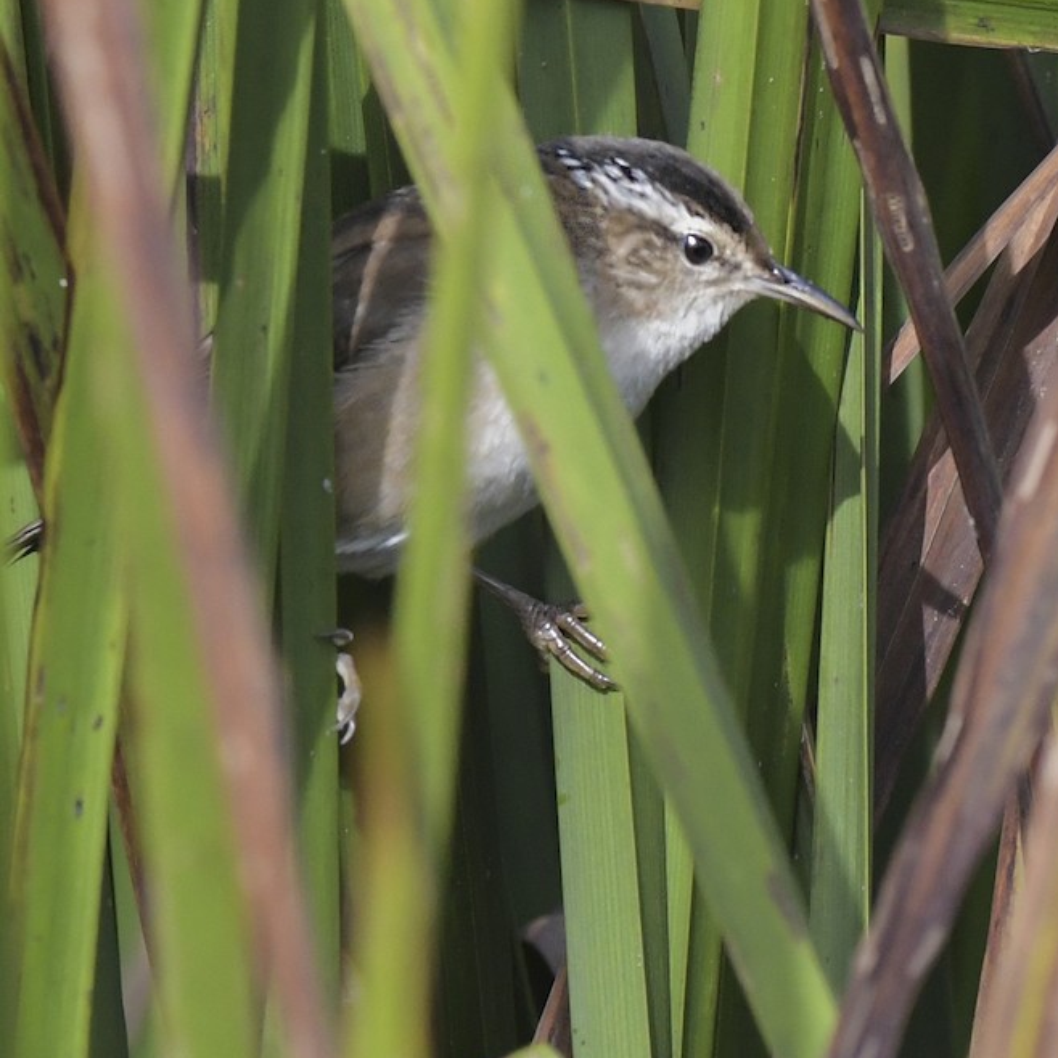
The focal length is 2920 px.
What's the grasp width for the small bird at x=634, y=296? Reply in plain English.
Best guess: 54 millimeters.

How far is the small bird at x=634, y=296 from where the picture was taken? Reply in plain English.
Roughly 311 millimeters from the viewpoint.

